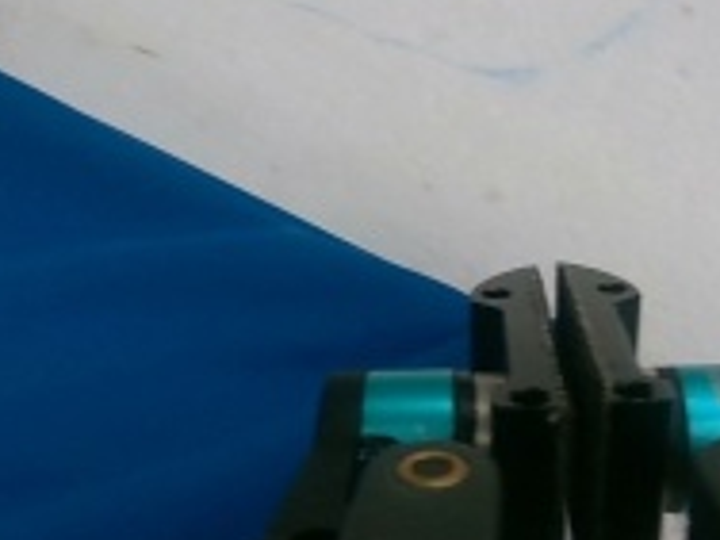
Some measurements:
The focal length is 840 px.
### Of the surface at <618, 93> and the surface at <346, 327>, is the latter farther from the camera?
No.

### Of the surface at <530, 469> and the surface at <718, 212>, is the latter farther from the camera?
Yes.

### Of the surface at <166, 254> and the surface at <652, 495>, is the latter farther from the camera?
No.

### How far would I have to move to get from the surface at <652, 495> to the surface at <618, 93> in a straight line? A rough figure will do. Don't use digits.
Eleven centimetres.

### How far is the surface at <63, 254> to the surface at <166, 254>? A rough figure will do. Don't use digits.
Two centimetres.

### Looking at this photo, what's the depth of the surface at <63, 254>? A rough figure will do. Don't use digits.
Fifteen centimetres.

